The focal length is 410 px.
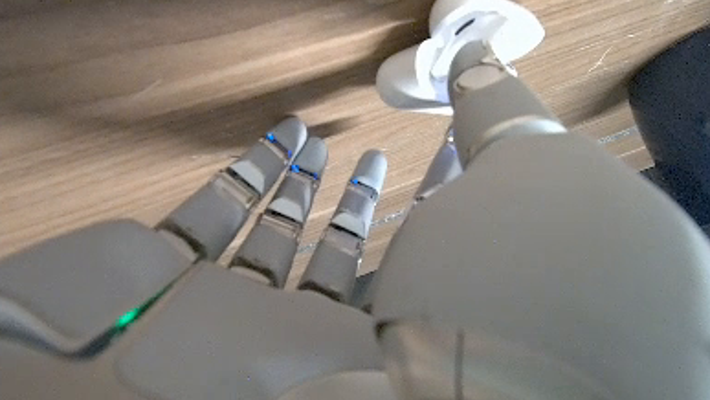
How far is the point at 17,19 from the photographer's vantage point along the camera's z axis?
101mm

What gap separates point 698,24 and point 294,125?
0.869ft

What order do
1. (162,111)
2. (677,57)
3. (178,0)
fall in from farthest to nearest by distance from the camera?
1. (677,57)
2. (162,111)
3. (178,0)

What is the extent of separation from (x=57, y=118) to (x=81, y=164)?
0.029 meters

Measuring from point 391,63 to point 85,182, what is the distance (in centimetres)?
13.5

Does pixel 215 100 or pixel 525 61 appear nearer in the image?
pixel 215 100

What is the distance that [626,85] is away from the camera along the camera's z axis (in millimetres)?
306

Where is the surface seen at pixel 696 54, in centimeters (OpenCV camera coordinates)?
(21.8, -8.6, 26.6)

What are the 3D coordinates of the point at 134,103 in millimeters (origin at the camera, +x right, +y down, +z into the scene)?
(-77, -31, 140)

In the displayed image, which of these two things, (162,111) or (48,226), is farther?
(48,226)

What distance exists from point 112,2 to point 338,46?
7.5 cm

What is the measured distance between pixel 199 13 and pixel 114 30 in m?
0.023

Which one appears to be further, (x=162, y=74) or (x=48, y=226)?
(x=48, y=226)

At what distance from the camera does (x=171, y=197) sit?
0.667 ft

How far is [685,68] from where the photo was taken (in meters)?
0.270

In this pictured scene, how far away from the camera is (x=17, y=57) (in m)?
0.110

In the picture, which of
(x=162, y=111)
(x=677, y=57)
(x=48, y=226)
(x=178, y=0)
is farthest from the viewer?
(x=677, y=57)

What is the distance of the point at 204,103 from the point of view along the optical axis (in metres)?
0.153

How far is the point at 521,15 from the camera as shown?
15.8 cm

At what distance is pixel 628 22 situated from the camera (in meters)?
0.223

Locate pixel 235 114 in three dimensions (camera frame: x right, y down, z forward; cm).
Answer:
(-4.9, -3.2, 16.6)

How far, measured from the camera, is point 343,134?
21.4 centimetres
